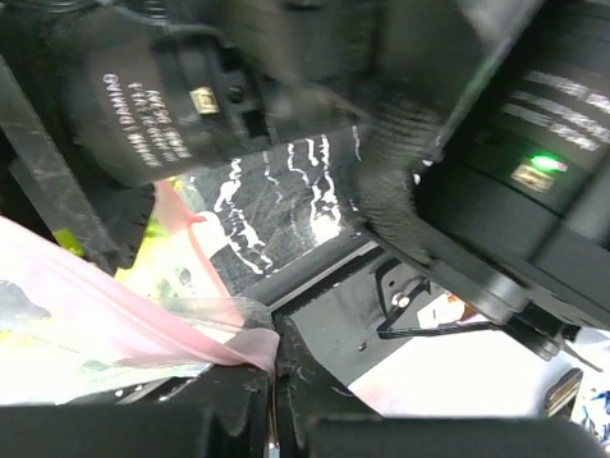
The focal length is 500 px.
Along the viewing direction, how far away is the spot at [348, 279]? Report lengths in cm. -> About 40.4 cm
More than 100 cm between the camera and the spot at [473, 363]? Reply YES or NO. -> NO
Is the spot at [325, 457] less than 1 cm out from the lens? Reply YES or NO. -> NO
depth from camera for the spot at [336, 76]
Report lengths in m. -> About 0.099 m
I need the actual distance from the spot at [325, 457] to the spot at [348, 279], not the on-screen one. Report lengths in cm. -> About 37.3 cm
